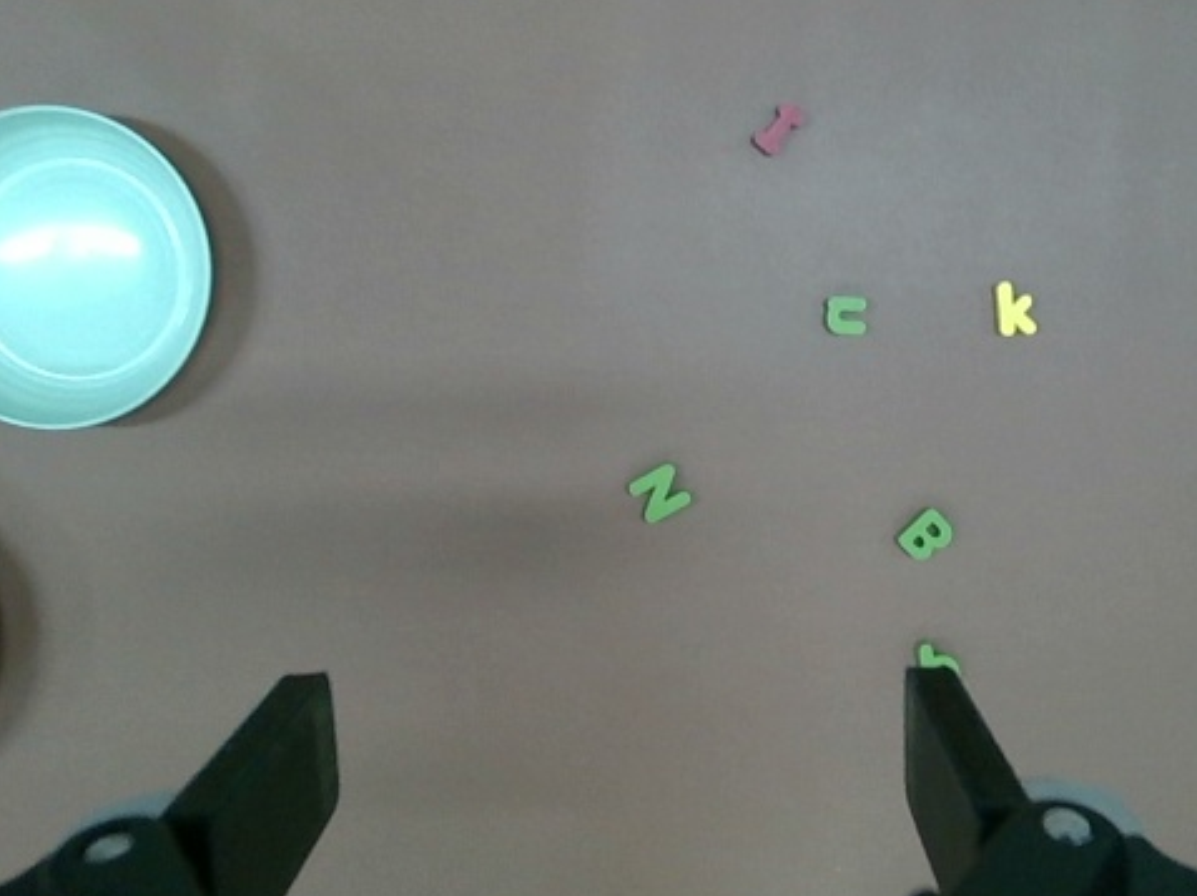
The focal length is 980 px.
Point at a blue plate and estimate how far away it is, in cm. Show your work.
Position in the image: (46, 237)
Edges: (48, 106), (48, 427)
Size in the image = 427 − 106 = 321 px
Physical size ≈ 19.9 cm
Distance = focal length × physical size / size in the image = 980 × 19.9 / 321 = 60.8 cm
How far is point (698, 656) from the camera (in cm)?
62.5
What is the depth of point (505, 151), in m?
0.613
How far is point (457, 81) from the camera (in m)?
0.611
